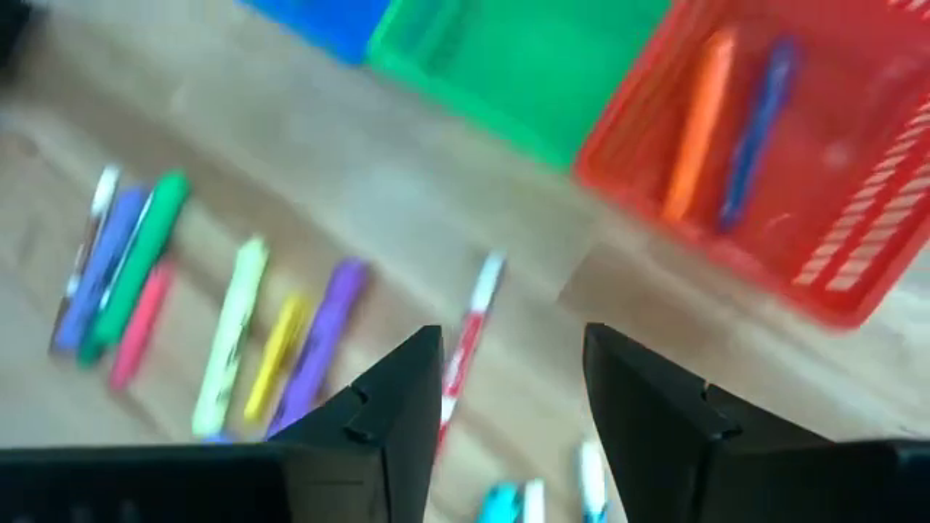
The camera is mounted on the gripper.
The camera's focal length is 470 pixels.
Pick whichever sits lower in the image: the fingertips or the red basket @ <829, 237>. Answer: the fingertips
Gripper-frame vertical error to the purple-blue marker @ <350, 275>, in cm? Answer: down by 4.3 cm
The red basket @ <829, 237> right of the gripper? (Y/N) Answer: Y
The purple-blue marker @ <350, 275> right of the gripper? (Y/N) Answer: N
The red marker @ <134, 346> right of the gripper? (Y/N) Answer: N
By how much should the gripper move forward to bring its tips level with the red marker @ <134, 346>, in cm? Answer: 18.1 cm
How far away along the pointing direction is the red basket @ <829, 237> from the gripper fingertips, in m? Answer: 0.096 m
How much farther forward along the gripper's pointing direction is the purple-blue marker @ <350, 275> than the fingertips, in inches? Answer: 5.9 in
